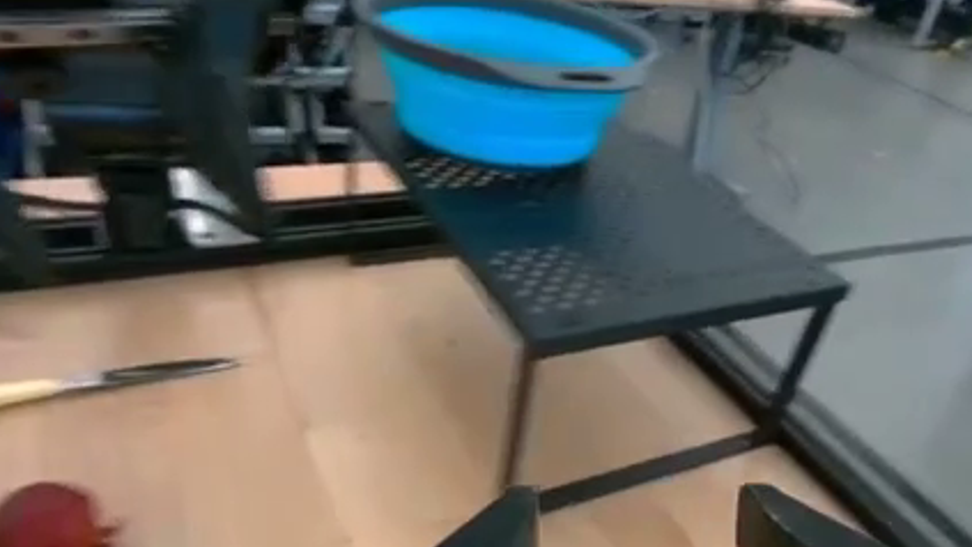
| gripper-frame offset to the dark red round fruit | left by 10 in / down by 5 in / forward by 8 in |
